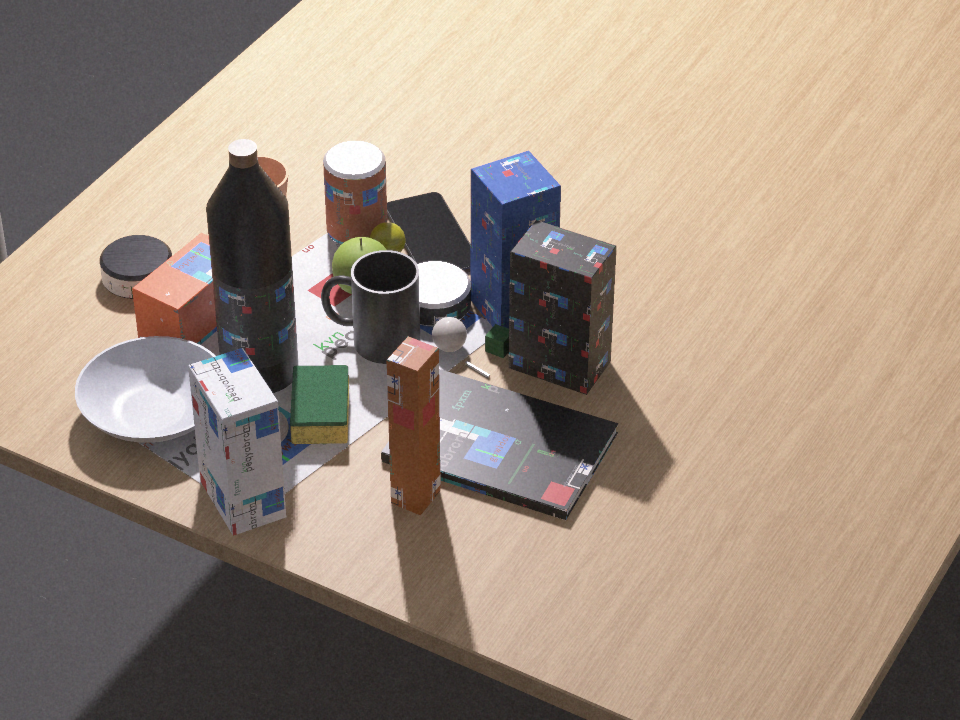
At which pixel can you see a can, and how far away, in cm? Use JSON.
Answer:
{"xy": [354, 190], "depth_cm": 281.5}

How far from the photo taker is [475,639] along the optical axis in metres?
2.408

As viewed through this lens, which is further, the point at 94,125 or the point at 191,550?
the point at 94,125

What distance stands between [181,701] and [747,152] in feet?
3.510

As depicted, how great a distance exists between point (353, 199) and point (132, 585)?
865 millimetres

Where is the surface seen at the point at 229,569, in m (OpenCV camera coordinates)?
(-0.361, 0.302, 3.451)

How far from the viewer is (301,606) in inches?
133.76

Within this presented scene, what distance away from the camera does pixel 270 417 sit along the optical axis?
243.3 centimetres

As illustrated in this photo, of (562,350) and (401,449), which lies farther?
(562,350)

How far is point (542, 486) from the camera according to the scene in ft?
8.374

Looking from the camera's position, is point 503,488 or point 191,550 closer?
point 503,488

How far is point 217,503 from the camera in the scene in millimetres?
2534

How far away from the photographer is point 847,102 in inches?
122.33

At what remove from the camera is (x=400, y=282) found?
2730 mm

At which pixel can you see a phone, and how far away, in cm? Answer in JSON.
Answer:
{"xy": [430, 230], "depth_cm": 289.1}

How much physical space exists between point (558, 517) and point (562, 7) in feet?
3.223

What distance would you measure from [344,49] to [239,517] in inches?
35.72

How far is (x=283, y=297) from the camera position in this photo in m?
2.607

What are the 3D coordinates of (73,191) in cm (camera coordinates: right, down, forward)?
(-70.0, -29.0, 412.1)
